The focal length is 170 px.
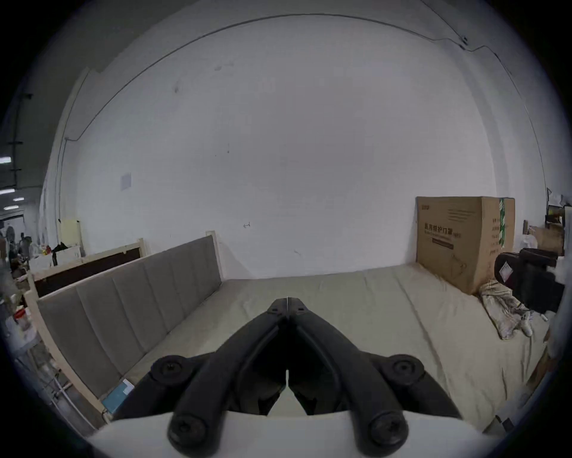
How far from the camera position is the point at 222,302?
2.811ft

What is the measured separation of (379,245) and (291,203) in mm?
685

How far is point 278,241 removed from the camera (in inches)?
44.82

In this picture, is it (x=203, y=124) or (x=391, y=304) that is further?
(x=203, y=124)

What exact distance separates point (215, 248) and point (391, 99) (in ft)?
5.85

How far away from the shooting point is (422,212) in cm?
95.1

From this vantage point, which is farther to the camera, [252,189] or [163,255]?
[252,189]

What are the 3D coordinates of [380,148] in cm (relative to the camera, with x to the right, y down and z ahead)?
(66.1, -56.6, 98.0)

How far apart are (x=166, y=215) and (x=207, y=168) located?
54.0 centimetres

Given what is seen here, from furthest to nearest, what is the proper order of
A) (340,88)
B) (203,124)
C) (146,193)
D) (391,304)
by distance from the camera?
(146,193)
(203,124)
(340,88)
(391,304)

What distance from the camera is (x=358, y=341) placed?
477mm

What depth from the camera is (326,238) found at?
1.11 metres

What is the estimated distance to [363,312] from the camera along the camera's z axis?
2.102 feet

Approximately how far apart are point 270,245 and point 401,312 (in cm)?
87.4

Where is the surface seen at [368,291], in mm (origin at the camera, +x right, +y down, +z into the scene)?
(438, 331, 803)

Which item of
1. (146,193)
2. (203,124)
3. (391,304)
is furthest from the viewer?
(146,193)

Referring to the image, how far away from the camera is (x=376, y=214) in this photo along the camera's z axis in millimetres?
1055

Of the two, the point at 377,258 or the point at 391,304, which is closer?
the point at 391,304

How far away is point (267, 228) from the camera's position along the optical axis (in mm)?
1132

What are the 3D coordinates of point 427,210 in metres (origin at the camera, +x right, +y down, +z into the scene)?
(0.963, -0.134, 0.895)

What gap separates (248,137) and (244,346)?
4.045 feet

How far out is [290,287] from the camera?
99.0 centimetres

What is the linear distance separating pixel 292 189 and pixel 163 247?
1207 millimetres
